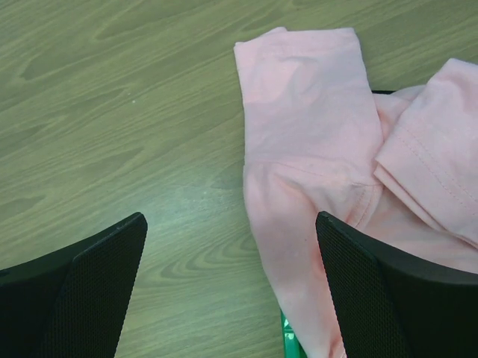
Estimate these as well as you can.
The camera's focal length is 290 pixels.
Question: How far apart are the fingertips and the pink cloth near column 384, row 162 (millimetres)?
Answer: The pink cloth near column 384, row 162 is located 103 mm from the end effector's fingertips.

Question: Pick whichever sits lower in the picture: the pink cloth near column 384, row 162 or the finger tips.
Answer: In the picture, the finger tips appear lower than the pink cloth near column 384, row 162.

